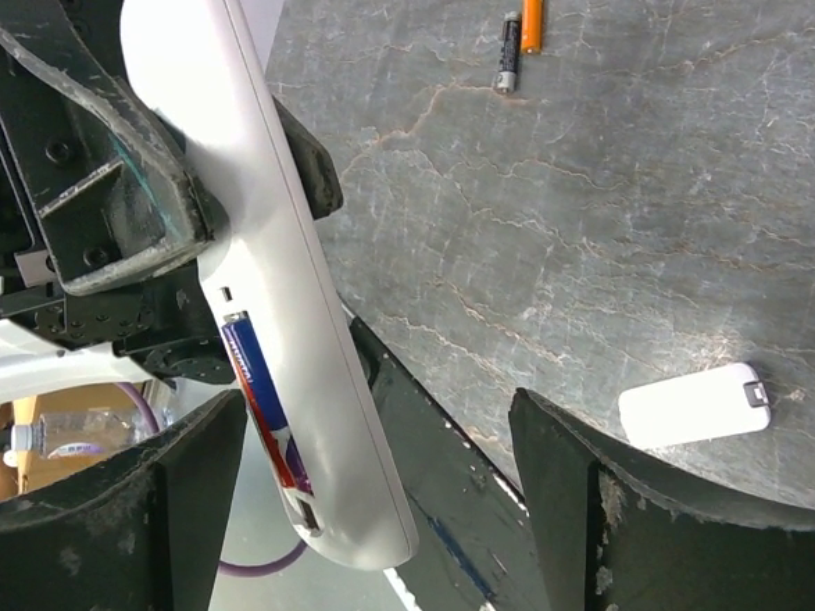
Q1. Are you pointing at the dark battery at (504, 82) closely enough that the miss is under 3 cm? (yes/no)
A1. no

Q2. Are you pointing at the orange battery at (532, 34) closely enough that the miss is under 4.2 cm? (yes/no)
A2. no

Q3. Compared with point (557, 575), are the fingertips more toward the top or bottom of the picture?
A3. top

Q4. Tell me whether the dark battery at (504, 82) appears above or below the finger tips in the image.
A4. above

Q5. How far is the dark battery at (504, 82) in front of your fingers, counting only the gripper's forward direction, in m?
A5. 0.222 m

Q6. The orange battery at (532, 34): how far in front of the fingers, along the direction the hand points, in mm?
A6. 229 mm

